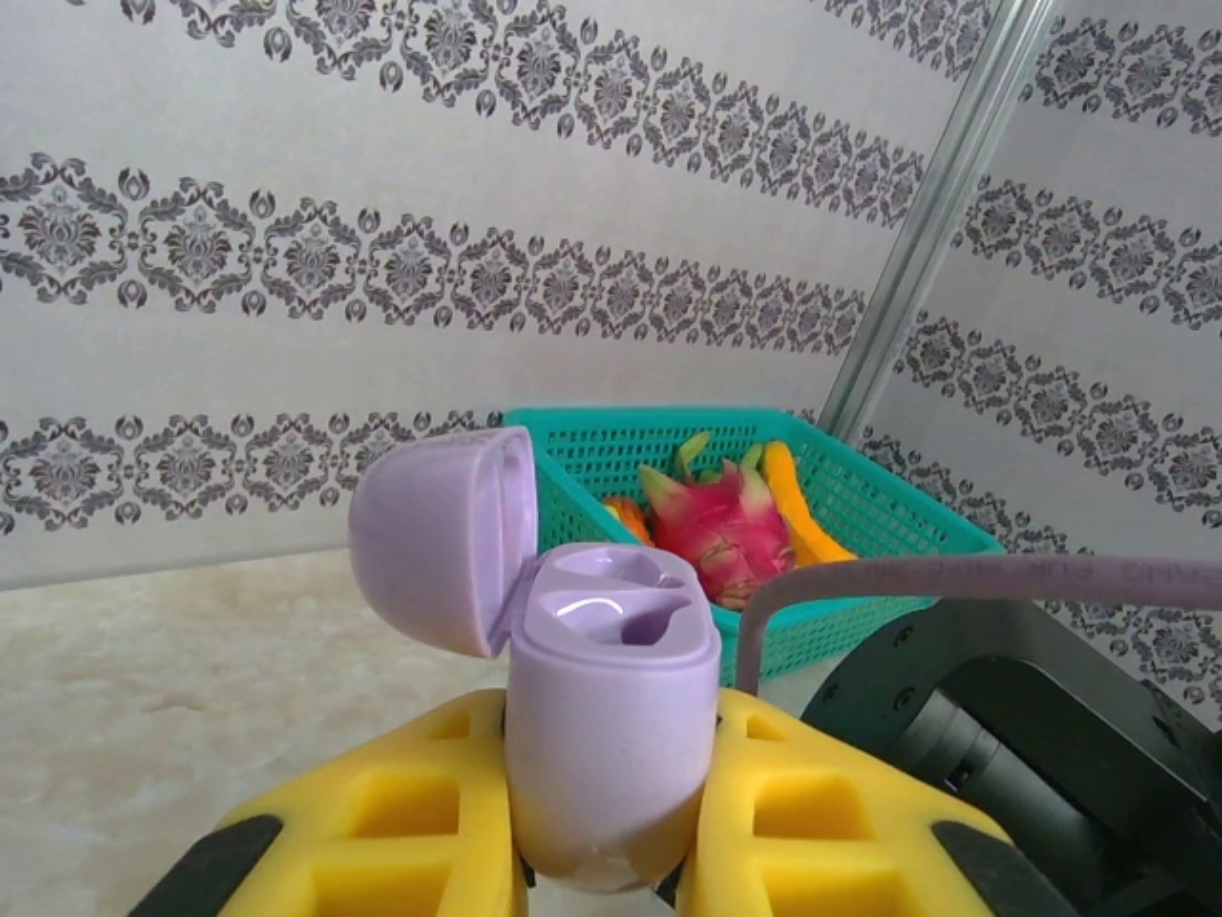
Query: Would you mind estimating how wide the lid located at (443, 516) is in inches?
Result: 0.9 inches
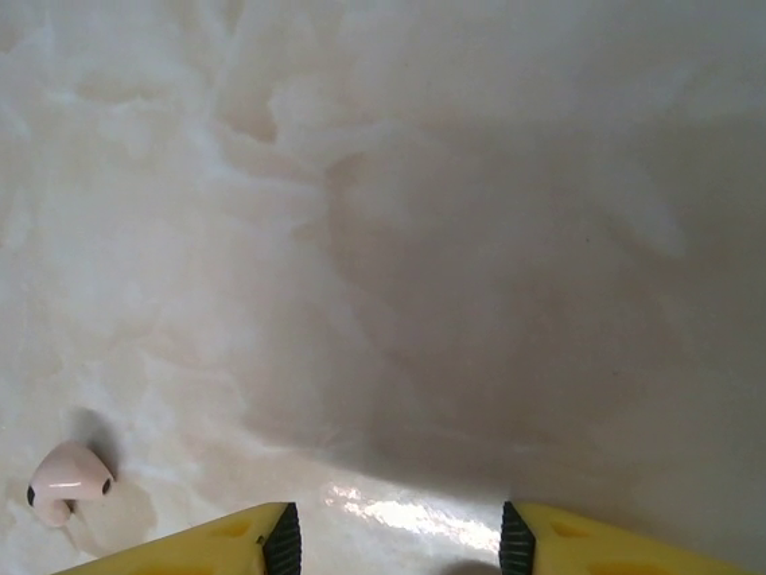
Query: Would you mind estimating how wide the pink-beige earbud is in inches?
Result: 0.5 inches
